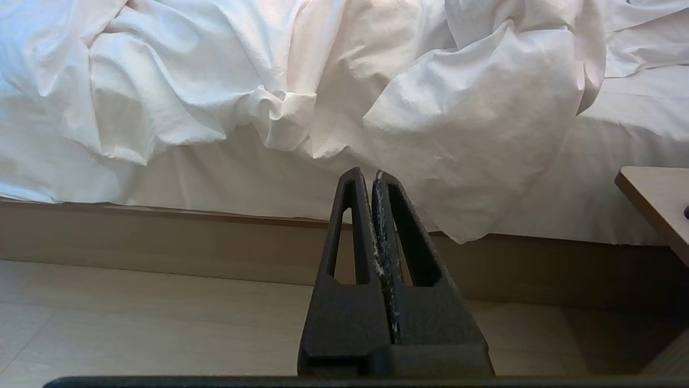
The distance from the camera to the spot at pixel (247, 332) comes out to 809 millimeters.
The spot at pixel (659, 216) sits 405 millimeters from the camera.
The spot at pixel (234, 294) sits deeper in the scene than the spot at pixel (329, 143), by 421 millimeters.
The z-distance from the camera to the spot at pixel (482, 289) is 888 millimeters.
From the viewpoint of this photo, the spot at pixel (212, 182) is 635 millimeters away.
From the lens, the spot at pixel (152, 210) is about 686 millimeters away.
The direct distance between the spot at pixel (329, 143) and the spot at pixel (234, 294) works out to 593 millimeters.
